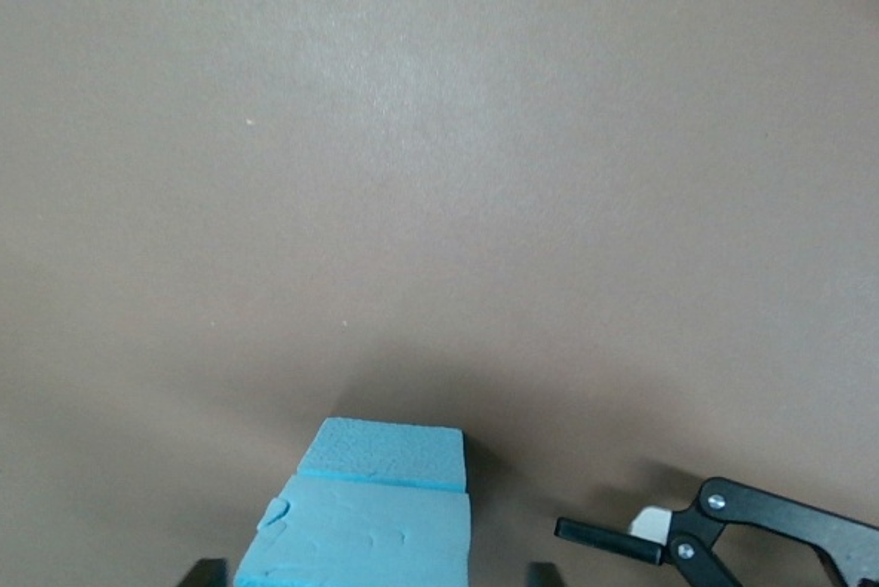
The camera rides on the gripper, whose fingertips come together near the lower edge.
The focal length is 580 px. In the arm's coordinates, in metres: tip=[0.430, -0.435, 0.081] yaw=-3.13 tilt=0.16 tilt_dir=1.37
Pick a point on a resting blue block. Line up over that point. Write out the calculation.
Resting blue block: pixel (352, 449)
Spot straight below the gripper: (378, 580)
Gap right in the picture ≈ -0.014 m
Gap up in the picture ≈ 0.017 m
Picture right, in the arm's axes = (cos(yaw), sin(yaw)) = (cos(-3.13), sin(-3.13)) = (-1.000, -0.012)
Picture up, in the arm's axes = (-sin(yaw), cos(yaw)) = (0.012, -1.000)
Move = gap right × picture right + gap up × picture up = -0.014 × (-1.000, -0.012) + 0.017 × (0.012, -1.000) = (0.014, -0.017) m
Target = tip + move = (0.430, -0.435) + (0.014, -0.017) = (0.444, -0.452) m
Distance to move = √(0.014² + (-0.017)²) = 0.022 m
Lined up to begin with (within 0.02 m)? 0.022 ≥ 0.02, so no
